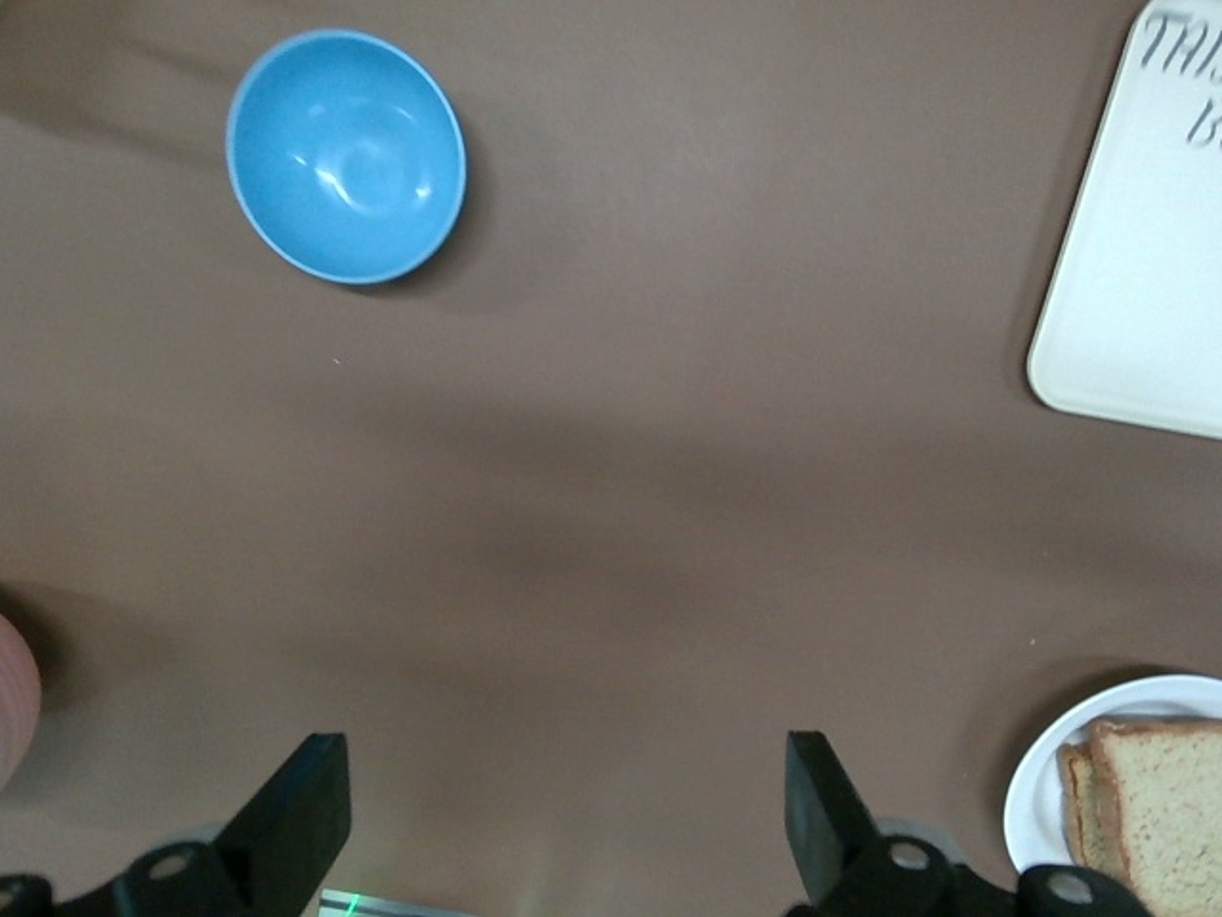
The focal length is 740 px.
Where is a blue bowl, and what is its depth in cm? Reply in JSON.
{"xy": [346, 153], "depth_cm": 45.2}
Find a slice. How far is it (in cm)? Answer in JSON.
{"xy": [1156, 768], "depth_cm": 53.2}
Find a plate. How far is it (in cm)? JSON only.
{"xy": [1165, 696], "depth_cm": 54.3}
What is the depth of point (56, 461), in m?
0.513
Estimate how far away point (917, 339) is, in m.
0.501
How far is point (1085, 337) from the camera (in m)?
0.499
